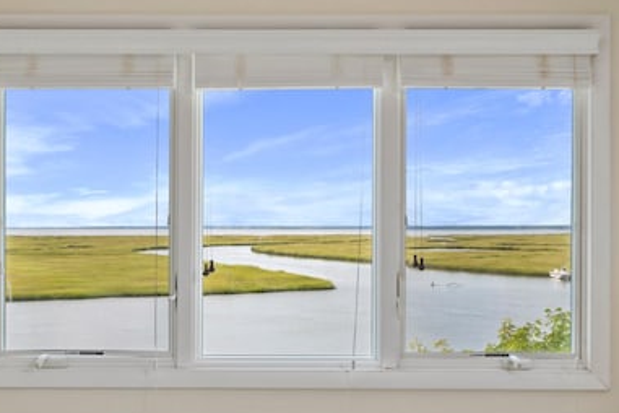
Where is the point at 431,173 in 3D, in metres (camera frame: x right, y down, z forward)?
(0.47, -0.13, 3.03)

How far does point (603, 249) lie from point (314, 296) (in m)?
1.10

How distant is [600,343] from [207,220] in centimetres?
156

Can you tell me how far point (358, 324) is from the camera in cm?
302

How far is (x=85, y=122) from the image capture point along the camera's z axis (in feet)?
9.88

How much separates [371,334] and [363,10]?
1.23 meters

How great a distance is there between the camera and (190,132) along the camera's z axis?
299cm

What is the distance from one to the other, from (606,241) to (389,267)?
2.68 ft

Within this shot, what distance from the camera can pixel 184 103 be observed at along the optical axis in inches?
117

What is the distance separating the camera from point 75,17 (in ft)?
9.68

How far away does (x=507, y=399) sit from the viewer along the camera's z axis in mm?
2939

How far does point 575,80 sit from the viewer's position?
2.97 m

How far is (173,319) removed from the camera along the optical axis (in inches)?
118

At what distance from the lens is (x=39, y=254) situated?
302 cm

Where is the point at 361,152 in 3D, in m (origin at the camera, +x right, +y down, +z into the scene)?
(0.20, -0.21, 3.03)

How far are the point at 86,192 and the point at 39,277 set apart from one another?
0.38 metres

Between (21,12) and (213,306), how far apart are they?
1.33 m

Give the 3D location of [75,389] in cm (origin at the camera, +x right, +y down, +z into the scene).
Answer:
(-89, 69, 291)
